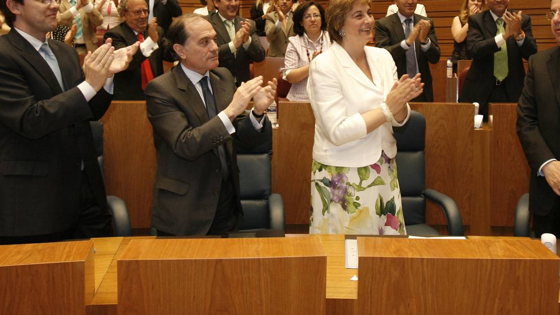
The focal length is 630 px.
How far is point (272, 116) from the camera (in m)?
3.667
